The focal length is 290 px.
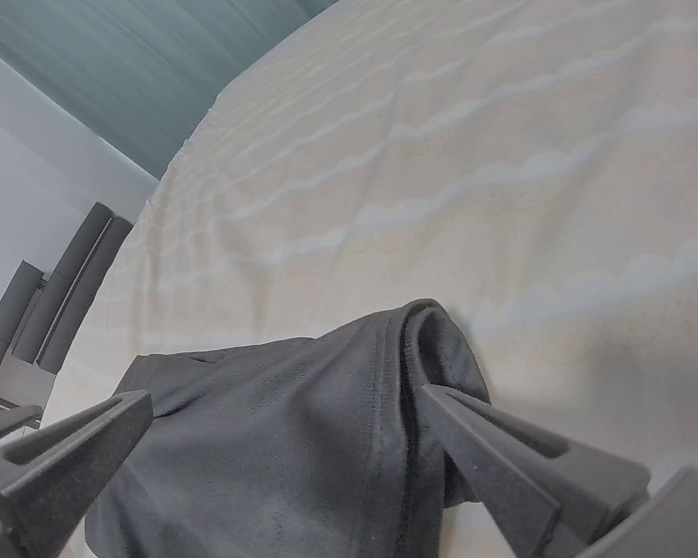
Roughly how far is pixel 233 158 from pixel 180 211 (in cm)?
13.9

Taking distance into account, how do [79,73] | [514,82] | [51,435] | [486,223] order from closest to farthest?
[51,435] → [486,223] → [514,82] → [79,73]

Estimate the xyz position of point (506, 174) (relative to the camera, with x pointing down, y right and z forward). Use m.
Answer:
(-0.055, 0.090, 0.152)

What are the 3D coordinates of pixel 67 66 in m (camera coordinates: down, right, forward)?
(-1.345, -1.699, 0.970)

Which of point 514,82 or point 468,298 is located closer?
point 468,298

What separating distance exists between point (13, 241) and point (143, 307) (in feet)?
6.633

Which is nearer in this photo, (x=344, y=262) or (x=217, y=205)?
(x=344, y=262)

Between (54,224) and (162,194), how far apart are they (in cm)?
173.3

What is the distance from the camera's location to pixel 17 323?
40.14 inches

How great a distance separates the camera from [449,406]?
8.6cm

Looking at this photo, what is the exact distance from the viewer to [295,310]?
19.0cm

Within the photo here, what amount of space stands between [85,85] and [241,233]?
2.122m

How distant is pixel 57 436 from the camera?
0.042 meters

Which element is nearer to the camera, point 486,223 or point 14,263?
point 486,223

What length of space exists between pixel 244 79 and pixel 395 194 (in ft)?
3.276

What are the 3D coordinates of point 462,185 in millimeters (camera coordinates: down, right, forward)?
(-53, 68, 166)

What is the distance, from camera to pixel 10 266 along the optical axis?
1.052 metres

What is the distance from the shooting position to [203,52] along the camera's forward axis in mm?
1140

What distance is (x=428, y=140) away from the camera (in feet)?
0.650

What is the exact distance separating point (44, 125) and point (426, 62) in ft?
7.890

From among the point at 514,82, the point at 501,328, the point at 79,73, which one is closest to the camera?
the point at 501,328

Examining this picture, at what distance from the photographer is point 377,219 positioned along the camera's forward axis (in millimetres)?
190

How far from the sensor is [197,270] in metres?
0.292
